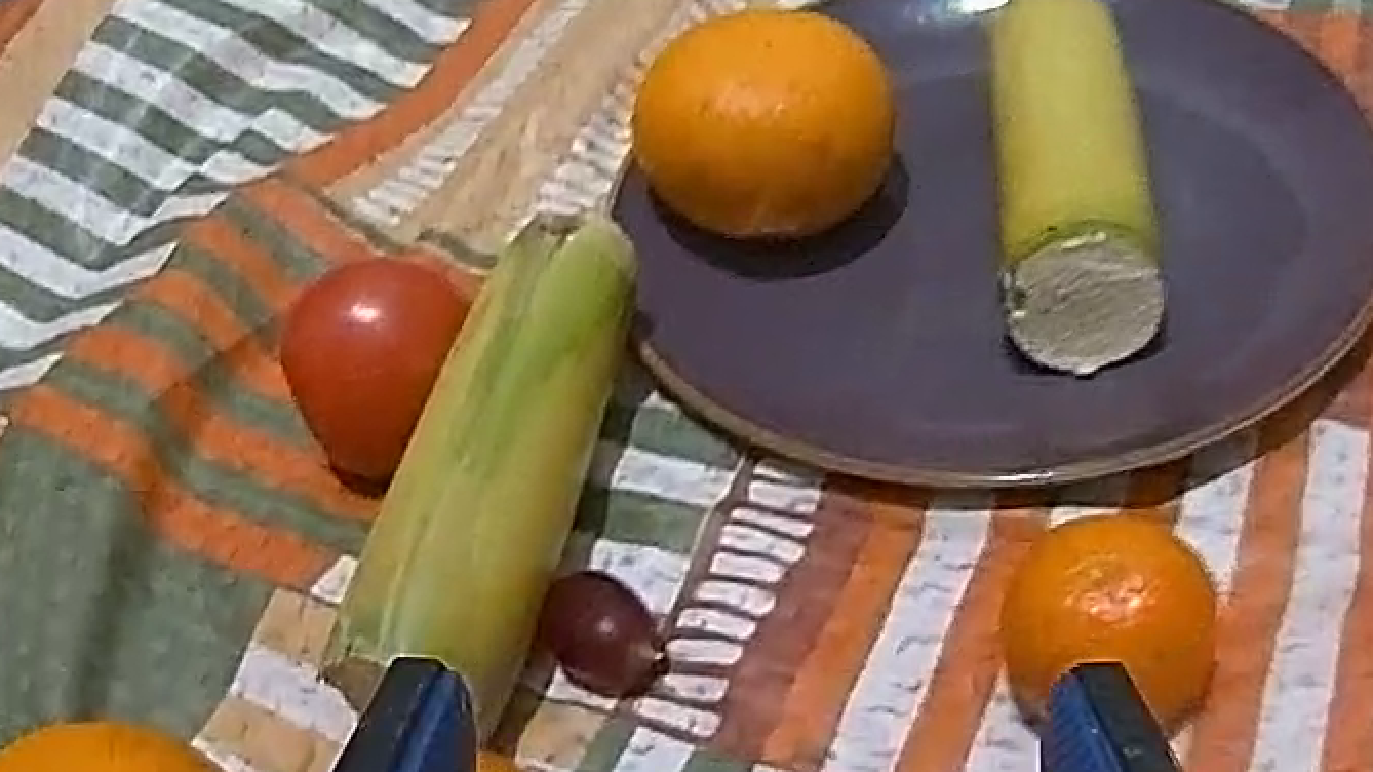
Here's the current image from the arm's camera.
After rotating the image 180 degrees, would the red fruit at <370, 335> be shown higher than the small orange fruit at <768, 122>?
yes
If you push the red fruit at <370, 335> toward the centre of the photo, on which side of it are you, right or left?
left
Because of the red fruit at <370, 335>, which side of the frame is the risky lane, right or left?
left
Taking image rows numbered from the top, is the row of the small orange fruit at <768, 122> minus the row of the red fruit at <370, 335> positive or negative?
negative
